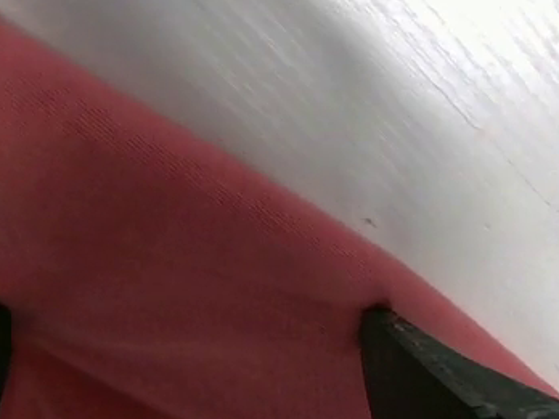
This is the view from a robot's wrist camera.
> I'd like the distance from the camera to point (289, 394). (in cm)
Maybe 15.2 cm.
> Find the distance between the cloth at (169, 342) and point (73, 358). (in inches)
Around 1.0 in.
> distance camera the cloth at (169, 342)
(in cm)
Maybe 14.2 cm.
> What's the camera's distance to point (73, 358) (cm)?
It's 14.4 cm away.
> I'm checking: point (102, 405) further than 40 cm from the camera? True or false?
False
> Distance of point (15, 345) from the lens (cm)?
14.0 cm or so.
